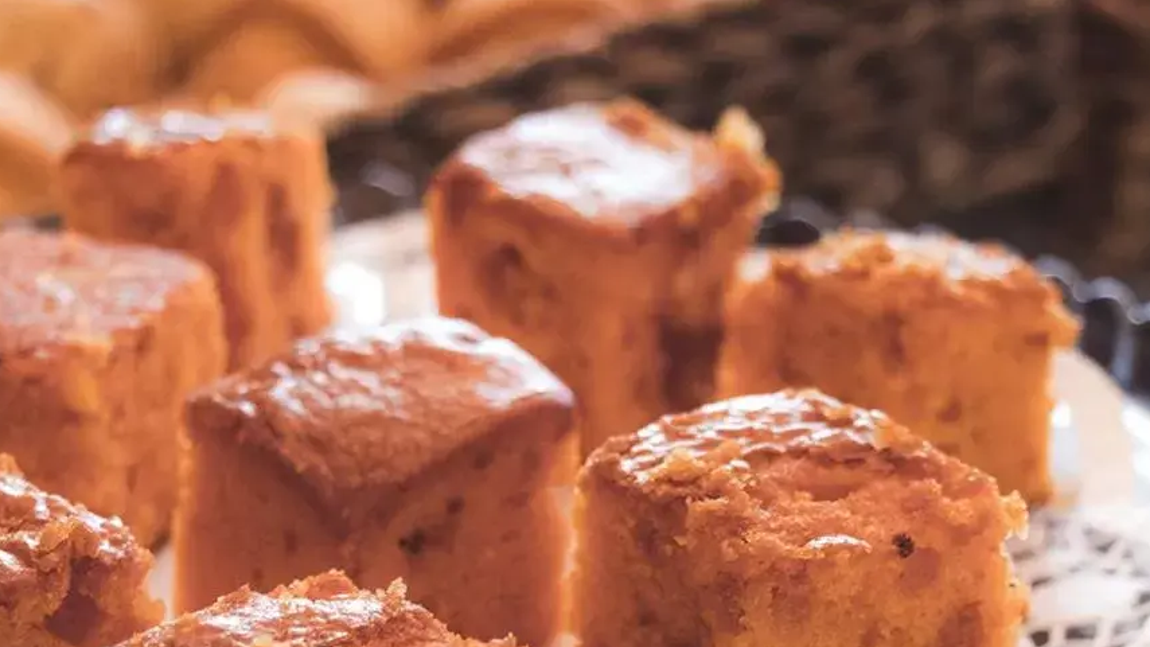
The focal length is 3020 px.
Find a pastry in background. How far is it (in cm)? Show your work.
Position in the image: (385, 474)
Opposite edges: (184, 467), (570, 478)
Size in pixels = √((570 - 184)² + (478 - 467)²) = 386 px
True size ≈ 5.2 cm
Distance = focal length · true size / size in pixels = 3020 · 5.2 / 386 = 40.7 cm
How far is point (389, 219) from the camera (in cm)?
53.3
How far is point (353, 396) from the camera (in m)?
0.409
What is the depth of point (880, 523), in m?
0.379
